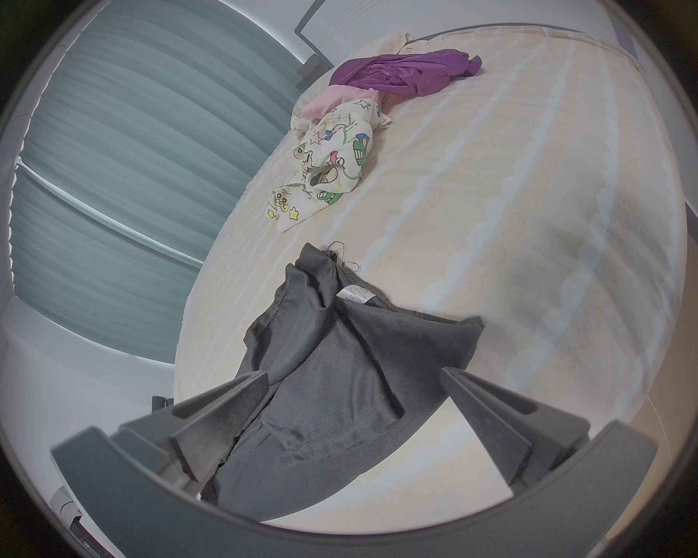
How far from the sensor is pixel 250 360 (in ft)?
0.751

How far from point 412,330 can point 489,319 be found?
0.169ft

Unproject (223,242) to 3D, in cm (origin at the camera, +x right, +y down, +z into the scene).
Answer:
(-60.4, -17.5, 80.4)

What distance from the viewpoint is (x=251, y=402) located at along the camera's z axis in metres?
0.072

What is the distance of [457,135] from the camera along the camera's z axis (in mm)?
168

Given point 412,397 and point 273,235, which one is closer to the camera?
point 412,397

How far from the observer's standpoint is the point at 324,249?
0.239m

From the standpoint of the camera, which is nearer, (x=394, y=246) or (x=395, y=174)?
(x=394, y=246)

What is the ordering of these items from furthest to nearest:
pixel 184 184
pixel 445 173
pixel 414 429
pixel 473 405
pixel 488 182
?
pixel 184 184 → pixel 445 173 → pixel 488 182 → pixel 414 429 → pixel 473 405

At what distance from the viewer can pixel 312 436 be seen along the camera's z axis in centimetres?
13.4

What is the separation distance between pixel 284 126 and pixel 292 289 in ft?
5.189

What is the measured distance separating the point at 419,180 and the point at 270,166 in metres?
0.812

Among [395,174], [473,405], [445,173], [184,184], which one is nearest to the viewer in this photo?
[473,405]

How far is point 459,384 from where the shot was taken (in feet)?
0.225

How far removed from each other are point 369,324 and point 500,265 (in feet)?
0.345

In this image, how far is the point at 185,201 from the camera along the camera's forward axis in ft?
3.630

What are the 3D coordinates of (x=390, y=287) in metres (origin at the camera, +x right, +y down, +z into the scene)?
(0.036, 0.007, 0.163)

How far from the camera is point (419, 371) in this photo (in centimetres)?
11.0

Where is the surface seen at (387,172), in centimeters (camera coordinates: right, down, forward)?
(4.9, -13.4, 21.8)

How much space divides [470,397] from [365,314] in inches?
3.80

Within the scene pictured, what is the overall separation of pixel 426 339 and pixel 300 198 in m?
0.280

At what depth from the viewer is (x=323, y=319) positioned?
167mm

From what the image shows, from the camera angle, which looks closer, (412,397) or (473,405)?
(473,405)
